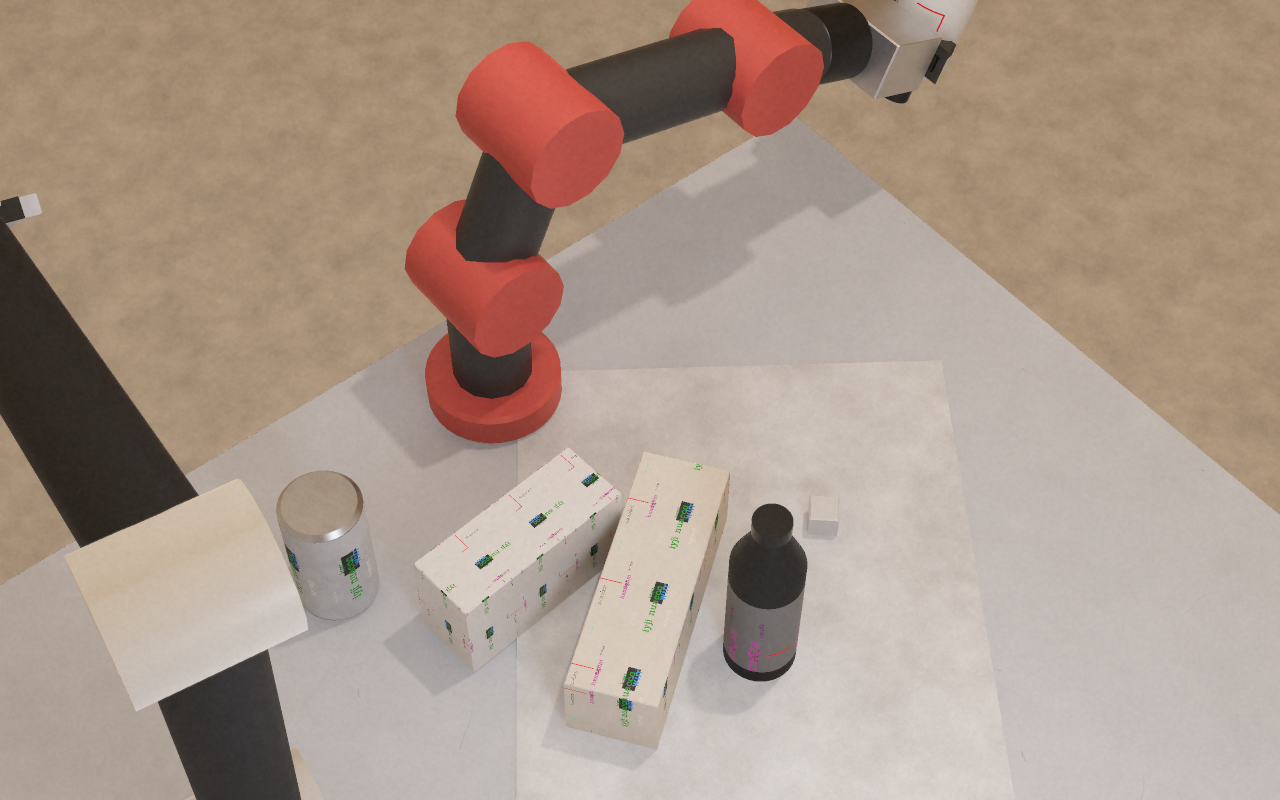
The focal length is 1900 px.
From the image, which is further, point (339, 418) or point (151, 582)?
point (339, 418)

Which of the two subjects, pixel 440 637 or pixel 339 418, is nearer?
pixel 440 637

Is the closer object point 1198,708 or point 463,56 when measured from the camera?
point 1198,708

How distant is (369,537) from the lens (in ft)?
4.84

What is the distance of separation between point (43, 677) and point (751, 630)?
55.6 centimetres

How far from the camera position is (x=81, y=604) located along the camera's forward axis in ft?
5.01

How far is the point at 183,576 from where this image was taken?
84.9cm

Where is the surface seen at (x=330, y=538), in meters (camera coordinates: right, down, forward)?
(-0.232, 0.104, 1.425)

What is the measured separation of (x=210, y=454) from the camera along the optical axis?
9.033ft

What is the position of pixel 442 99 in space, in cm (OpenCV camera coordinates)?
(-33.2, -50.5, 319.6)

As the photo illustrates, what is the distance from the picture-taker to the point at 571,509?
147.4cm

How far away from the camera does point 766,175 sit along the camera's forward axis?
1815 millimetres

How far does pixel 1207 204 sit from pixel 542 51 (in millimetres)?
1873

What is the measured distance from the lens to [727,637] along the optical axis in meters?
1.47

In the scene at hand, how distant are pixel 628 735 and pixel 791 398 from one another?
0.36 metres

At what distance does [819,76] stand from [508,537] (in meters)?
0.46

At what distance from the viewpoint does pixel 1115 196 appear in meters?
3.06
